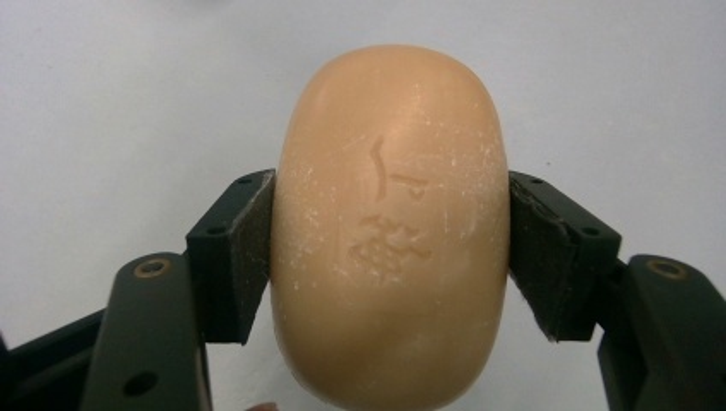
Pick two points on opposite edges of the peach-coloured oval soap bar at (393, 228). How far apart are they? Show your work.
Real size ≈ 5.8 cm
Edge pixels: (273, 228), (507, 228)
Apparent size = 507 - 273 = 234 px
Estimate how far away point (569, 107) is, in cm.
18.5
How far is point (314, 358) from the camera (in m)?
0.083
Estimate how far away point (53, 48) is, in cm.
18.5
